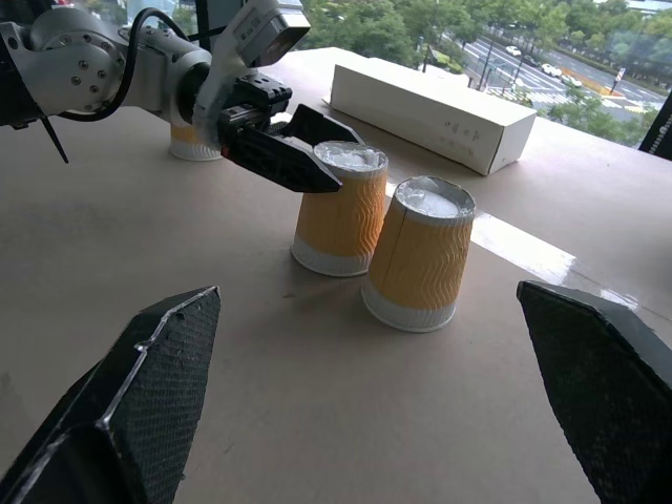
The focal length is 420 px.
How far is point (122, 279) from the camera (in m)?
0.29
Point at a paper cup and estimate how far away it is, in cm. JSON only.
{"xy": [412, 282], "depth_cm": 26.0}
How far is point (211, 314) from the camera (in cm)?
9.3
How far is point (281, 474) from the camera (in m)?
0.19
